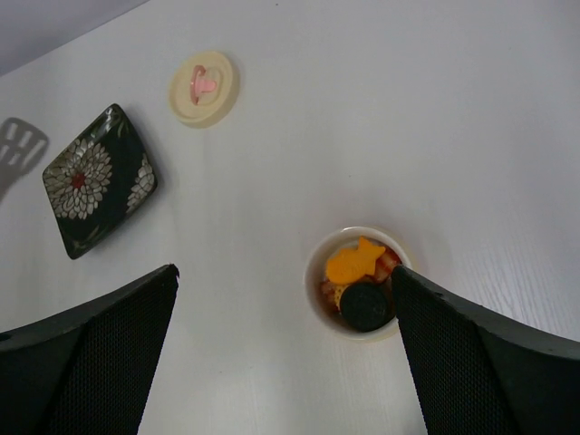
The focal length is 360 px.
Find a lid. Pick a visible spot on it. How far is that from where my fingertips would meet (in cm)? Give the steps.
Where the fingertips would meet: pixel (281, 268), depth ≈ 14.9 cm
Lid: pixel (204, 86), depth ≈ 51.3 cm
Ahead = object depth - fingertip depth = 51.3 - 14.9 = 36.4 cm
Right of the fingertips ≈ -12.0 cm
Down from the fingertips ≈ -21.5 cm
Distance = sqrt(ahead^2 + right^2 + down^2) = sqrt(36.4^2 + (-12.0)^2 + (-21.5)^2) = 43.9 cm
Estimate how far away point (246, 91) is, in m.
0.503
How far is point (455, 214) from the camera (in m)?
0.372
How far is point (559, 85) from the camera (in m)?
0.359
